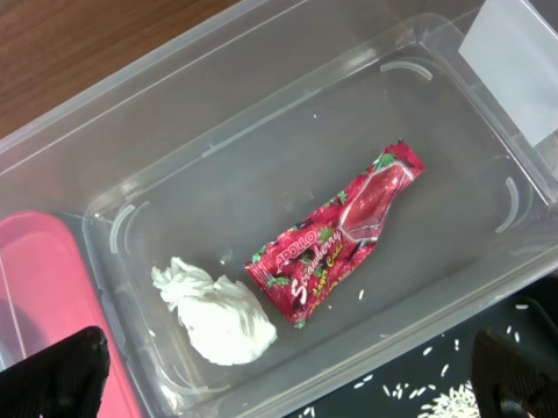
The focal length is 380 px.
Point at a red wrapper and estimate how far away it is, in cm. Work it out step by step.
Position in the image: (303, 262)
Opposite edges: (270, 298), (414, 154)
Span in the image = sqrt((414 - 270)**2 + (298 - 154)**2) = 204 px
True span ~ 13.4 cm
Distance = focal length * true span / span in the image = 380 * 13.4 / 204 = 25.0 cm
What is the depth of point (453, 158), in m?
0.261
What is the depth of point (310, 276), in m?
0.242
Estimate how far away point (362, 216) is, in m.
0.246
